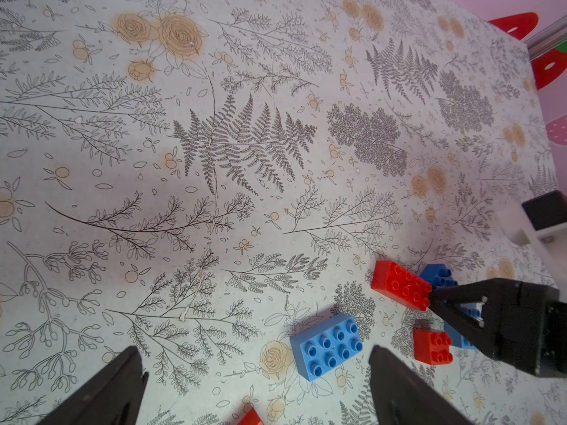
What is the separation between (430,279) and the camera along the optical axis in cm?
30.1

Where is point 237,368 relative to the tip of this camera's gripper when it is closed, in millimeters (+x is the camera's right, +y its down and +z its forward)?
(-30, 70, 101)

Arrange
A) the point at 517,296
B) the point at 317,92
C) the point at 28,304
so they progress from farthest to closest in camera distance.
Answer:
the point at 317,92 > the point at 517,296 > the point at 28,304

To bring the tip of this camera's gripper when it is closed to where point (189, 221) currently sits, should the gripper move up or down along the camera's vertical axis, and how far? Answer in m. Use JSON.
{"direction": "up", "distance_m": 0.046}

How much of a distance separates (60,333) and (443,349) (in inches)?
14.31

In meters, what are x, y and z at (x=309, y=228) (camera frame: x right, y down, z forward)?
(0.025, 0.016, 0.254)

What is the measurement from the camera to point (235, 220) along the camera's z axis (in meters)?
0.219

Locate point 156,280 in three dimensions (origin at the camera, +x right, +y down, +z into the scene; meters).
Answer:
(-0.102, 0.051, 0.178)

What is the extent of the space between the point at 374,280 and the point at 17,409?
0.302 metres

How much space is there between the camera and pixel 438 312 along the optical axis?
0.910ft

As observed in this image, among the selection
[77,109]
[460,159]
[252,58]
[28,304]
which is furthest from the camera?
[460,159]

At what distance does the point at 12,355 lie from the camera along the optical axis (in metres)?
0.129

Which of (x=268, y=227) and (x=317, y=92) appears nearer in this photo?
(x=268, y=227)

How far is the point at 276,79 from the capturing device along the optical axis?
10.69 inches

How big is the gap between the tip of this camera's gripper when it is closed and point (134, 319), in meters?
0.128

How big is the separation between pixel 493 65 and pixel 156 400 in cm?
72.4

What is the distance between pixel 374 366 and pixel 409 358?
243mm

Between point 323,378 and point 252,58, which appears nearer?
point 323,378

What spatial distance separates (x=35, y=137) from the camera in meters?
0.158

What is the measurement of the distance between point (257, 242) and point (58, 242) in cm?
15.3

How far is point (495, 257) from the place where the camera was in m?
0.393

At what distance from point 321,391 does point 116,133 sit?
284 millimetres

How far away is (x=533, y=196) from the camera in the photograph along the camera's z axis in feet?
1.578

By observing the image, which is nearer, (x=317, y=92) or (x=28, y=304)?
(x=28, y=304)

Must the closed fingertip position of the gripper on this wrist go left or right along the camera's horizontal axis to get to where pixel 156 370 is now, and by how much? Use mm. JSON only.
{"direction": "left", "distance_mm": 86}

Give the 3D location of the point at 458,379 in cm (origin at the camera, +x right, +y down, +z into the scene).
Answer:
(21.4, 19.3, 31.0)

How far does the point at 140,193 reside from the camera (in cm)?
18.6
